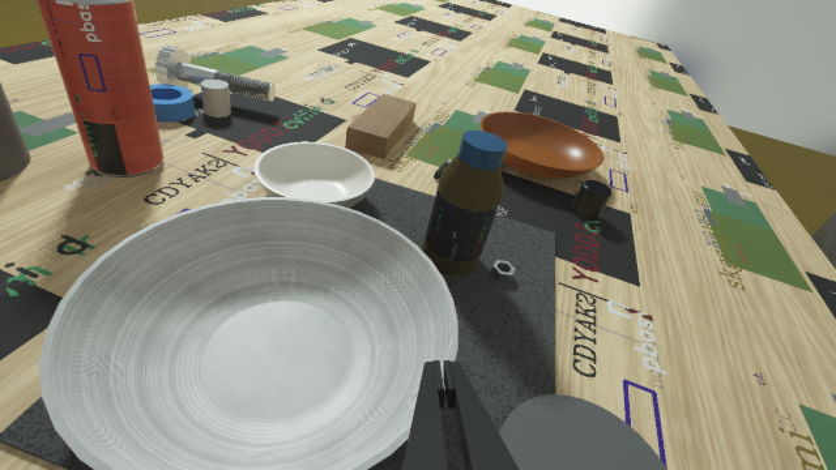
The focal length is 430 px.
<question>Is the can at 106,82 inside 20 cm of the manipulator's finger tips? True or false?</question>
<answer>false</answer>
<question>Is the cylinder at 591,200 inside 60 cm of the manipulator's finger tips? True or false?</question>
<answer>true</answer>
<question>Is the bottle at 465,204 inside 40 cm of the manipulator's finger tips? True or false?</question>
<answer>true</answer>
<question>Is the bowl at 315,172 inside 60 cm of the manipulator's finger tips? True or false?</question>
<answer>true</answer>
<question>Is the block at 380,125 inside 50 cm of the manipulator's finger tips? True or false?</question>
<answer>true</answer>
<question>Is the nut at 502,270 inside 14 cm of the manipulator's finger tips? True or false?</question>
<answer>false</answer>
